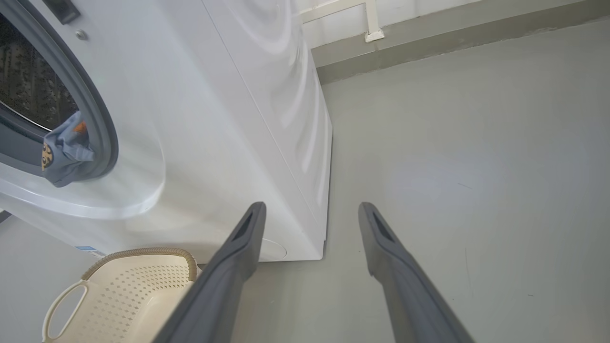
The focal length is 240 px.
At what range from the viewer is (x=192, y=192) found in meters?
0.302

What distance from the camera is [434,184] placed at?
0.466 m

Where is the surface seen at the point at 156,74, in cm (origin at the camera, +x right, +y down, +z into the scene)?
(-12.0, -7.8, 18.4)

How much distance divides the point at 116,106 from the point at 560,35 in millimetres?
1090

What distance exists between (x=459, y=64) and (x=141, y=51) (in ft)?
2.762

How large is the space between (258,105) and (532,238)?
0.442 meters

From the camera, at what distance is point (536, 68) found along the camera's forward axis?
0.580 metres

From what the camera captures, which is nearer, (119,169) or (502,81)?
(119,169)

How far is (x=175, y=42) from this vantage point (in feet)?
0.541

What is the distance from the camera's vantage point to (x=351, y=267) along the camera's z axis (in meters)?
0.412

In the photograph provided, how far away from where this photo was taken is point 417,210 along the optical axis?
441 mm

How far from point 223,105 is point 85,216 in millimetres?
398

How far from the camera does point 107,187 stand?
35.2cm

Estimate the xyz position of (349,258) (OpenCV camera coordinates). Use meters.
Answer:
(0.080, 0.160, 0.423)

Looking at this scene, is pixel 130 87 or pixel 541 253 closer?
pixel 130 87

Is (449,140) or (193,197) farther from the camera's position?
(449,140)

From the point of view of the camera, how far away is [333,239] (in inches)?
18.17
